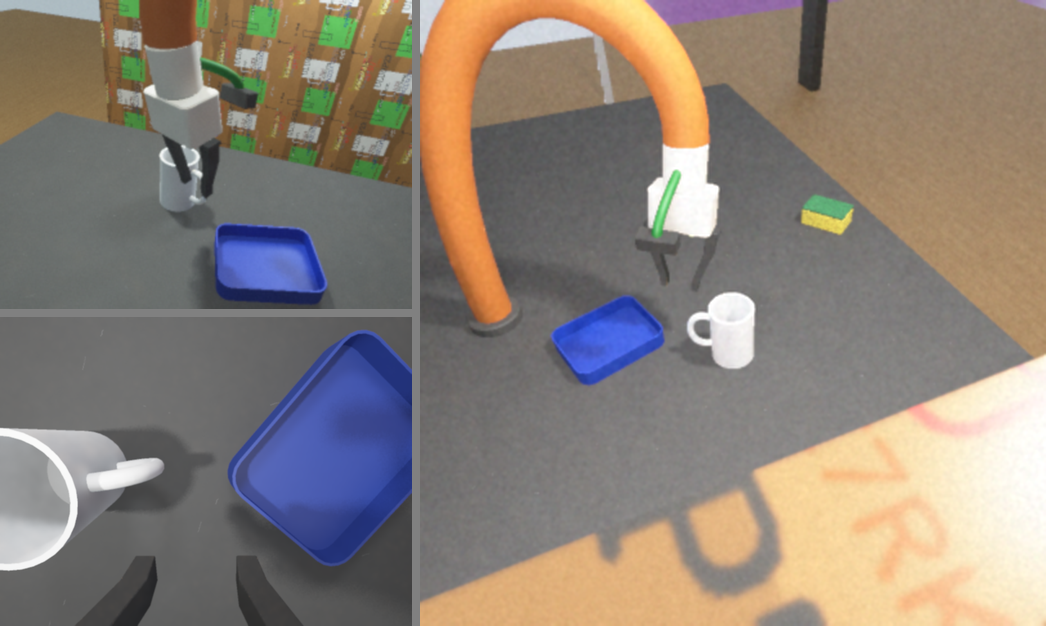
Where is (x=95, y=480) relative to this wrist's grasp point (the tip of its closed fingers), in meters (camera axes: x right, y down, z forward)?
(-0.052, -0.043, 0.006)

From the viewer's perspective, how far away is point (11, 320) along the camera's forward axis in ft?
0.66

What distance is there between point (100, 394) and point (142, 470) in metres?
0.11

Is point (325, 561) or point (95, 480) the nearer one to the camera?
point (95, 480)

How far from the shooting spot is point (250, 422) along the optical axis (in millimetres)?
221

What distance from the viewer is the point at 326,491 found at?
23.0cm

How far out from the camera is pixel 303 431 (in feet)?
0.73

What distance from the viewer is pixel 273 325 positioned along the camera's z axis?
0.693ft

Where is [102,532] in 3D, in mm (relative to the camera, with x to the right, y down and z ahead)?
(-91, 53, 228)

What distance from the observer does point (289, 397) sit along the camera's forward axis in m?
0.20

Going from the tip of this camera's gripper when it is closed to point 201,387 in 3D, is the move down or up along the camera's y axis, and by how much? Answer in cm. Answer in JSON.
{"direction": "up", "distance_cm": 11.8}

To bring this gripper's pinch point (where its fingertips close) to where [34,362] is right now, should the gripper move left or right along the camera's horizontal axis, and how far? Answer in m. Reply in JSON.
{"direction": "left", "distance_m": 0.130}

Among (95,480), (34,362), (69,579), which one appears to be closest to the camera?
(95,480)

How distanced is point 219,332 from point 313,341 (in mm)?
78

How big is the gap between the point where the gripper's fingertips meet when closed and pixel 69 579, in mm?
163

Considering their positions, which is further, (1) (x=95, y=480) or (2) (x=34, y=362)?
(2) (x=34, y=362)

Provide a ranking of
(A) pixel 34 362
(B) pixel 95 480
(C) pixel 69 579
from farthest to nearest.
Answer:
(C) pixel 69 579 > (A) pixel 34 362 > (B) pixel 95 480

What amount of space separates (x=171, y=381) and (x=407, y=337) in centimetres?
20.1

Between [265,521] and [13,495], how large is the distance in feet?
0.63

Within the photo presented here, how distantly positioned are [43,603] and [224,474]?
19.9cm

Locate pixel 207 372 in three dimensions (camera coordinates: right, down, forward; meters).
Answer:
(0.001, -0.081, 0.214)

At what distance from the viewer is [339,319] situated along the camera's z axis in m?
0.21

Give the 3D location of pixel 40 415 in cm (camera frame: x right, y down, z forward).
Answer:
(-13.4, -4.6, 21.1)

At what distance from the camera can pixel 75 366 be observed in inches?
8.17

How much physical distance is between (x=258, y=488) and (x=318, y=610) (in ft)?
0.45

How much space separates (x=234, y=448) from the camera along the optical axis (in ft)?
0.73

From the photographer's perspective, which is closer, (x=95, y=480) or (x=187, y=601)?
(x=95, y=480)
